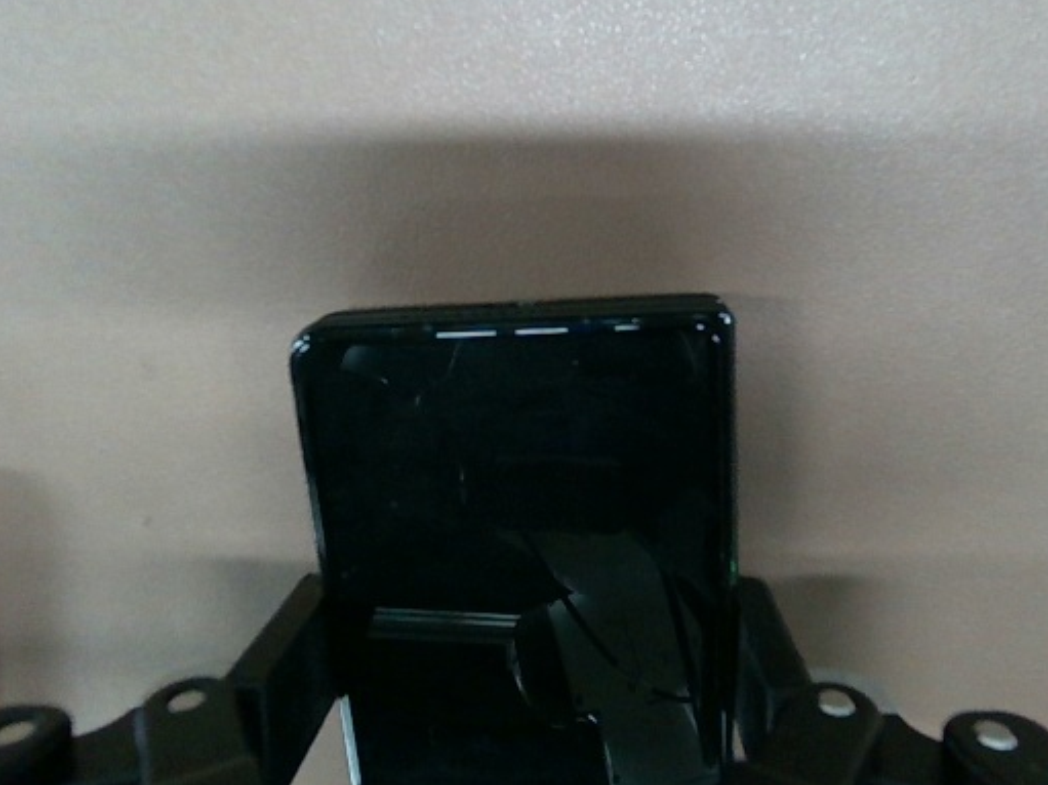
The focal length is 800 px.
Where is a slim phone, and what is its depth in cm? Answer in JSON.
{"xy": [521, 462], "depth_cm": 12.8}
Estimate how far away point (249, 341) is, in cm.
13.6
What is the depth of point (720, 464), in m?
0.127
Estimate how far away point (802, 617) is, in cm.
14.4
